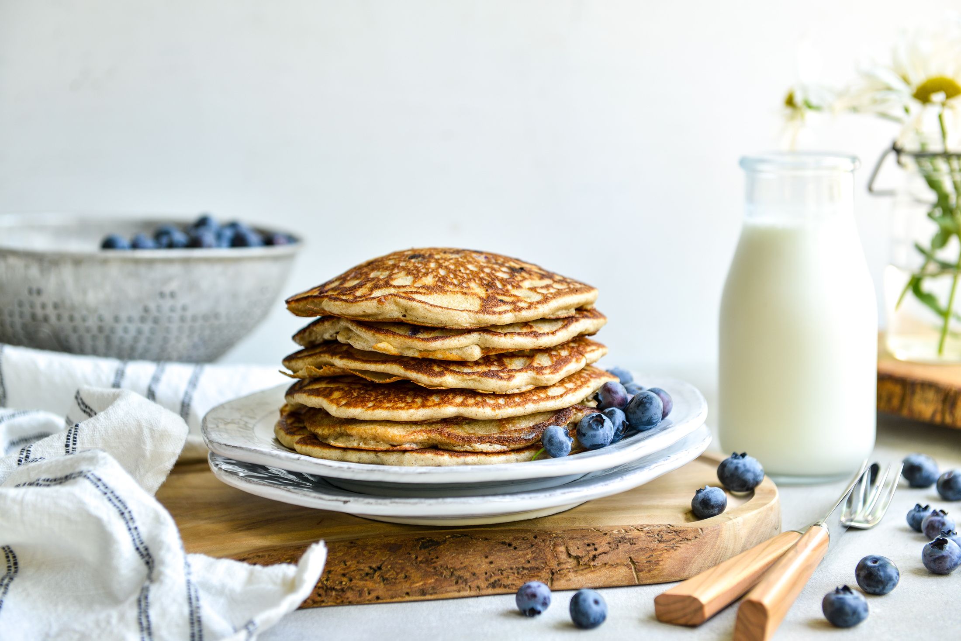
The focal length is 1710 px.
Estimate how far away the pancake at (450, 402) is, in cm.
76.4
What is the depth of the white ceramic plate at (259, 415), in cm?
75.3
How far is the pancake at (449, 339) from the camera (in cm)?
76.4
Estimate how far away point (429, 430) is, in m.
0.76
